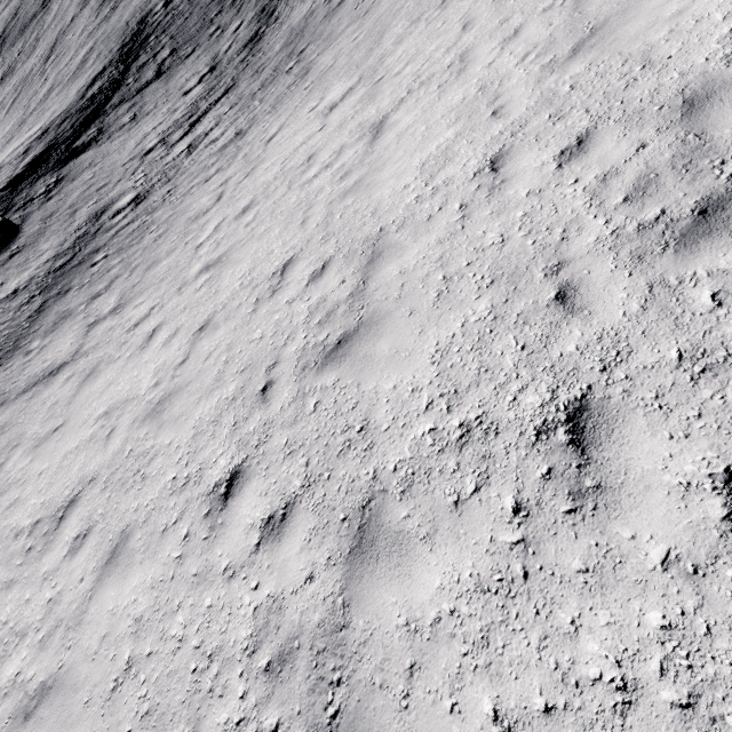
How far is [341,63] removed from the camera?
40.1 feet

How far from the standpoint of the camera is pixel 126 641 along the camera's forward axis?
14.2 ft

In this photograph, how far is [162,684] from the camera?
3.81 m

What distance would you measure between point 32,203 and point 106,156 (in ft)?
18.6

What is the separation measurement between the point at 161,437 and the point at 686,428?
22.7 ft

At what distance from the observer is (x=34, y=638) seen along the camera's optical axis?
5.17 m

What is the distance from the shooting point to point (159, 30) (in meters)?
26.0

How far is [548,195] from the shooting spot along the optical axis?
4539 mm

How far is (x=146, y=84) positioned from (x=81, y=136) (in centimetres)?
574

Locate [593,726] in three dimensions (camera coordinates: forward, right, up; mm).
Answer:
(2188, 1357, -2157)

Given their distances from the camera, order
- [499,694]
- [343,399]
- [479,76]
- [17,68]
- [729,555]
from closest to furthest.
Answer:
[729,555], [499,694], [343,399], [479,76], [17,68]

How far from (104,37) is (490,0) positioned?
40.5 meters

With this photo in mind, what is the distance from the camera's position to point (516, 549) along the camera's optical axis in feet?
9.34

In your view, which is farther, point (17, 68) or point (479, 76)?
point (17, 68)

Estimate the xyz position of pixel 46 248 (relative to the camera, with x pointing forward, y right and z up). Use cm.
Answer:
(1802, -1574, 577)

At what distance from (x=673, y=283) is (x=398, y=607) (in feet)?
12.1

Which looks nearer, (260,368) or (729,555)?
(729,555)

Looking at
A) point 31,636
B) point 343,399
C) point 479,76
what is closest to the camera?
point 343,399

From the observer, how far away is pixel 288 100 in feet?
43.8

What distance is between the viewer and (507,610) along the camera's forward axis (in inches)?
106

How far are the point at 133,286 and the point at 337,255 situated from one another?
8.50 meters

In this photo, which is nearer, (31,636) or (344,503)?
(344,503)

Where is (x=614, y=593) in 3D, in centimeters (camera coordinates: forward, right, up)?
(243, 165, -150)
